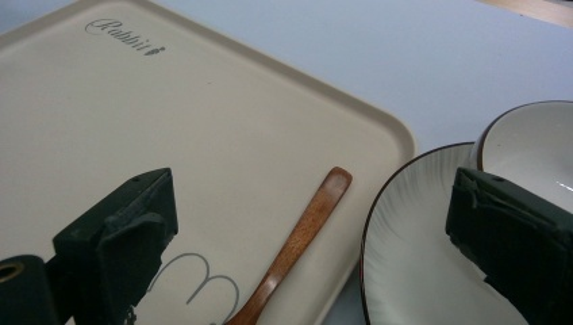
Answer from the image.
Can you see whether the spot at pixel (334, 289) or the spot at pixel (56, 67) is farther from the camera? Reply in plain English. As for the spot at pixel (334, 289) and the spot at pixel (56, 67), the farther away is the spot at pixel (56, 67).
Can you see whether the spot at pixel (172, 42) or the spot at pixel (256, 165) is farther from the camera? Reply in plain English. As for the spot at pixel (172, 42) and the spot at pixel (256, 165), the farther away is the spot at pixel (172, 42).
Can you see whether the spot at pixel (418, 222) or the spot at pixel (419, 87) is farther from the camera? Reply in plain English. As for the spot at pixel (418, 222) and the spot at pixel (419, 87), the farther away is the spot at pixel (419, 87).
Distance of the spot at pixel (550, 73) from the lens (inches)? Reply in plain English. The estimated depth of the spot at pixel (550, 73) from the camera is 10.6 inches.
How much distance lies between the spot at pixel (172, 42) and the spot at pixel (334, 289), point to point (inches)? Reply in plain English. Measured in 3D, the distance from the spot at pixel (172, 42) to the spot at pixel (334, 289) is 10.6 inches.
